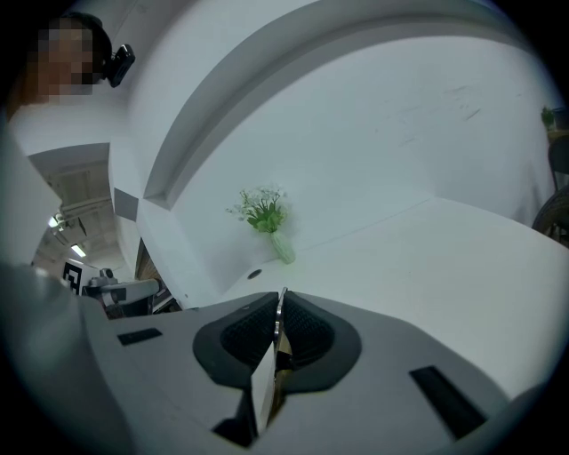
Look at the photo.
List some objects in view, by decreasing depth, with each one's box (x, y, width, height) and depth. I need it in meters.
- green vase: [269, 231, 26, 33]; 0.449 m
- green potted plant: [226, 187, 69, 77]; 0.390 m

